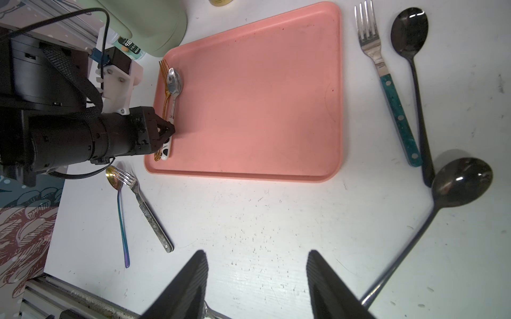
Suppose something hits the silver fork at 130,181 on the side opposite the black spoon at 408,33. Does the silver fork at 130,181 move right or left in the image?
Right.
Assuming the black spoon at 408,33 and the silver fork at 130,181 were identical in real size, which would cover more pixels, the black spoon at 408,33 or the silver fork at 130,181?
The black spoon.
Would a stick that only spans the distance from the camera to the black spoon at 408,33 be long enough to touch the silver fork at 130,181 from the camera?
No.
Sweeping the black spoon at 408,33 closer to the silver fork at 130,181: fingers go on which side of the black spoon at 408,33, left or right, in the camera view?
Right.
